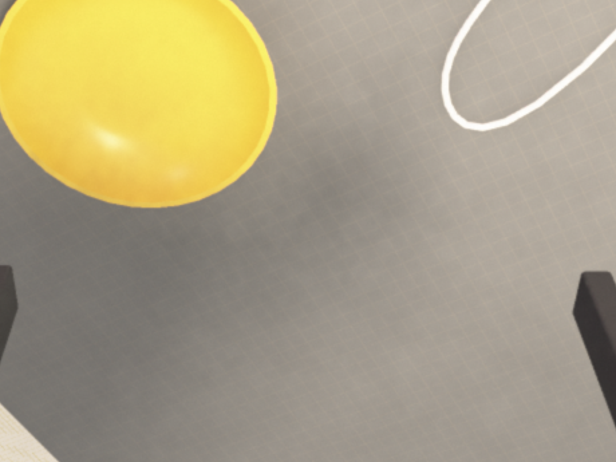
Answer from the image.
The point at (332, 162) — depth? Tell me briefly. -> Depth: 50.0 cm.
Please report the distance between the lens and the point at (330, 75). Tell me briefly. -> About 47.0 cm from the camera.
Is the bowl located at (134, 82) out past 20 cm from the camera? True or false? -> True.
